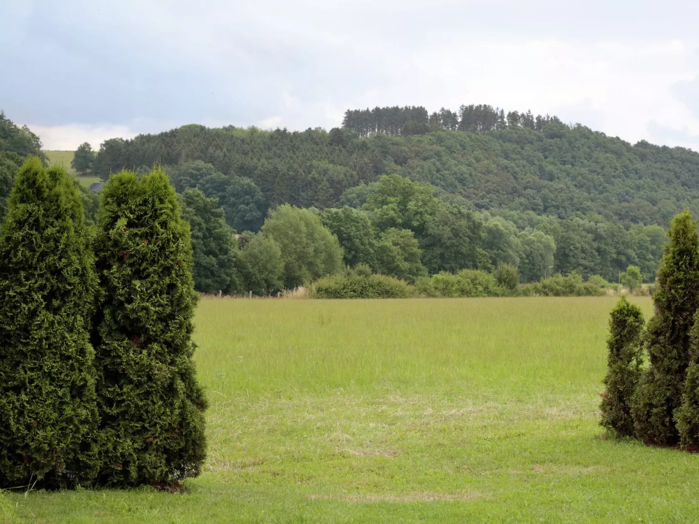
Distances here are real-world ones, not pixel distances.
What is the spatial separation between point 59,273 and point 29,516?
7.46 ft

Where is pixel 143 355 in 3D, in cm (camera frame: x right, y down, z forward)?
(-210, 95, 694)

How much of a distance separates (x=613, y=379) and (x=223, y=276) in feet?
166

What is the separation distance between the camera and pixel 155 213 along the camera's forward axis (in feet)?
24.0

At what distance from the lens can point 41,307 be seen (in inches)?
256

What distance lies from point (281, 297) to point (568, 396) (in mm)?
39019

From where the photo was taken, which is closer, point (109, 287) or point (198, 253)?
point (109, 287)

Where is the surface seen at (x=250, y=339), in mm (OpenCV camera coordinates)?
(-3290, 2585, 22643)

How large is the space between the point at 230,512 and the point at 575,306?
33.8 meters

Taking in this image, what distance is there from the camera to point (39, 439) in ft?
20.8

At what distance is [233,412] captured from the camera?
13125mm

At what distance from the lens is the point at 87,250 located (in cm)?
695

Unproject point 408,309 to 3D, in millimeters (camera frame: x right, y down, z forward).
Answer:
(3125, 2518, 35657)

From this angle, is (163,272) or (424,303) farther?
(424,303)

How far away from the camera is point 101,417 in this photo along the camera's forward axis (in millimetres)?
6828

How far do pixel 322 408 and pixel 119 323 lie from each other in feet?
22.7

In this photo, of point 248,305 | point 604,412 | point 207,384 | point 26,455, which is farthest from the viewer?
point 248,305

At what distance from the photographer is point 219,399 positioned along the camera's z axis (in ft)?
46.5

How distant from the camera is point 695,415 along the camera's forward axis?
8411mm

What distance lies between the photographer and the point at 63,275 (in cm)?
661

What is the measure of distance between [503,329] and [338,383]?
11.1 metres

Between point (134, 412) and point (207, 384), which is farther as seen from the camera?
point (207, 384)

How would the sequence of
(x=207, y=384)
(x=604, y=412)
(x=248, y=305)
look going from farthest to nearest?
(x=248, y=305) > (x=207, y=384) > (x=604, y=412)
